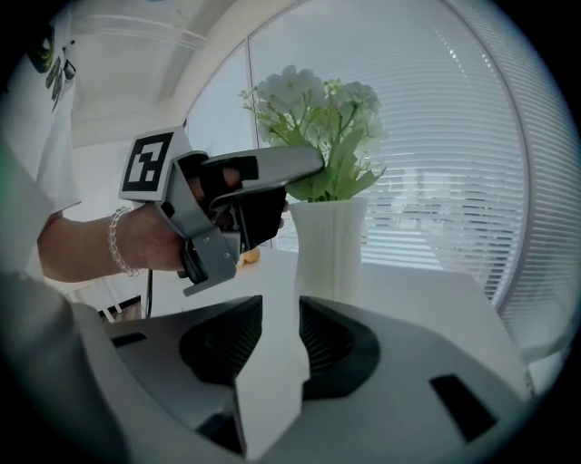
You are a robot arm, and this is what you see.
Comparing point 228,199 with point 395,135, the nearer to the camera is point 228,199.
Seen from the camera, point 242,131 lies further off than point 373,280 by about 32.3 cm.
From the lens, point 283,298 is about 35.7 cm away.
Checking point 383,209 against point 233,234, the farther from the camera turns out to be point 383,209.
